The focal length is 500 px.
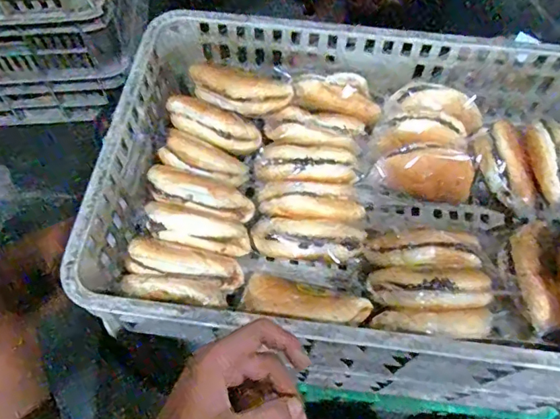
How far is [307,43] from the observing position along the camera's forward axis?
69.8 centimetres

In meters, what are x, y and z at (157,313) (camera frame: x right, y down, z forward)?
(-0.123, 0.104, 0.500)

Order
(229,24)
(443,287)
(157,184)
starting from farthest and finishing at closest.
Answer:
1. (229,24)
2. (157,184)
3. (443,287)

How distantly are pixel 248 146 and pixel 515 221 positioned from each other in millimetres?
385

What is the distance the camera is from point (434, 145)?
0.66 meters

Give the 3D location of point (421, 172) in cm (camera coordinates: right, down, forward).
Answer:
(18.8, -4.9, 66.5)

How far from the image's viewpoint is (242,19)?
684 millimetres

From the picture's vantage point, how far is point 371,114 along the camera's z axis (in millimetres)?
706

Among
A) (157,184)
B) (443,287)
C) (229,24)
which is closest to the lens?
(443,287)

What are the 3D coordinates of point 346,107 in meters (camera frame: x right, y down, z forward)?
(0.094, -0.144, 0.706)

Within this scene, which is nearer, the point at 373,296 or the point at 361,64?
the point at 373,296

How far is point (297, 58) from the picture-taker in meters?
0.72

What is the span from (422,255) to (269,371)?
0.31 m

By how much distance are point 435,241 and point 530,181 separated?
7.63 inches

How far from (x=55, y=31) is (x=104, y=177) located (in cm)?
55.7

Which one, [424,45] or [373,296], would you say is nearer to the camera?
[373,296]

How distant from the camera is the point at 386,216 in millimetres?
710

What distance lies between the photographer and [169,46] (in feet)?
2.40

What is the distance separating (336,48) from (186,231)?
330mm

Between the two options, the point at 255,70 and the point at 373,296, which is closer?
the point at 373,296

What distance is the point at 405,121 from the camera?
0.68 meters

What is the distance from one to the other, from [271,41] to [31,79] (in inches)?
25.74

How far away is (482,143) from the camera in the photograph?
676 mm
